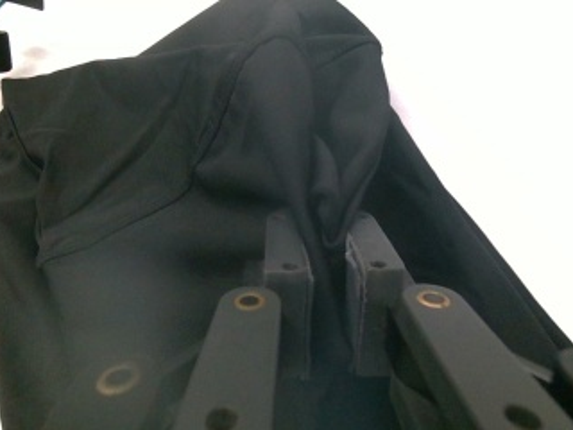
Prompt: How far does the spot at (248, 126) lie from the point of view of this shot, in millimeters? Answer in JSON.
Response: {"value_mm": 145}

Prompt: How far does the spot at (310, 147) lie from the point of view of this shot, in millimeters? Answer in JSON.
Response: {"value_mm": 122}

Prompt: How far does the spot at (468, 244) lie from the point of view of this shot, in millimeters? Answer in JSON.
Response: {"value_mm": 109}

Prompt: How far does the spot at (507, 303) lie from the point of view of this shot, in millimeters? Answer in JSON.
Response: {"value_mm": 99}

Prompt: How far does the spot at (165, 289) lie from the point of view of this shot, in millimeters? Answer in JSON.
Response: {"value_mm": 145}

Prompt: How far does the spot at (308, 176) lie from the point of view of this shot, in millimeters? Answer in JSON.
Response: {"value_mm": 115}

